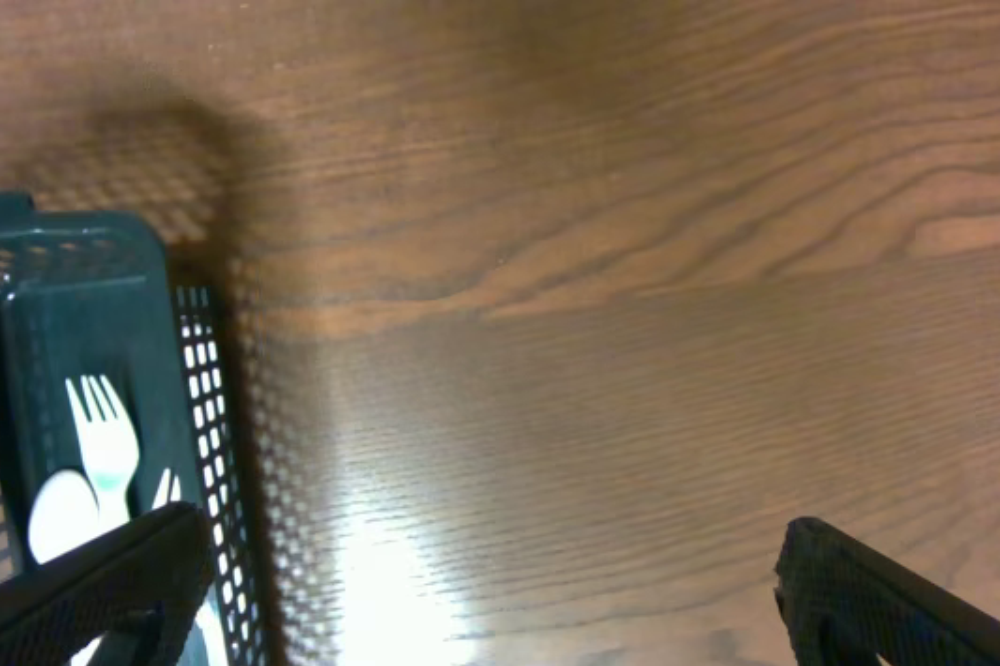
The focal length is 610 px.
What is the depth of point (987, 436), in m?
0.320
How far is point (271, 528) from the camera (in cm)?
30.2
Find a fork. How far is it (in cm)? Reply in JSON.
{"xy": [109, 449], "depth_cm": 28.4}
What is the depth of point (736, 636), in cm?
31.9
